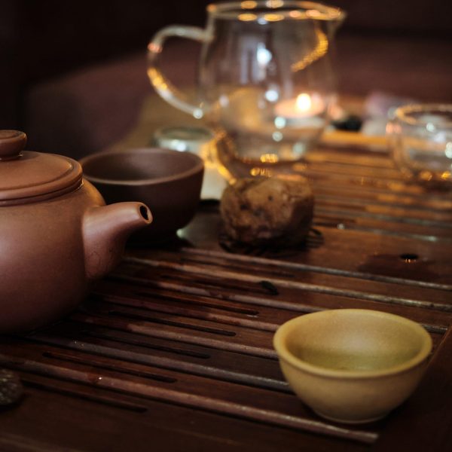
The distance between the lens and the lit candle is 795 mm.
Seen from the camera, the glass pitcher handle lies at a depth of 797 mm.
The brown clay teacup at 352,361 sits 500 mm from the camera.
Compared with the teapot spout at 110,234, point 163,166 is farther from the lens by 108 mm.
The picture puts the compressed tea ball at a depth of 626 mm.
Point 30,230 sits 520 mm from the camera.
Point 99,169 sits 642 mm from the camera.
